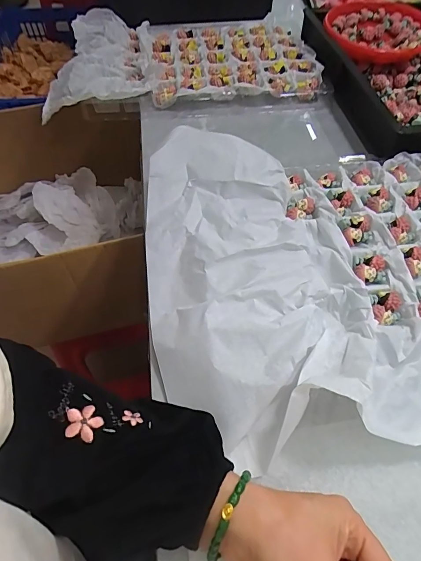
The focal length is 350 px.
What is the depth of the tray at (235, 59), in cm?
62.5
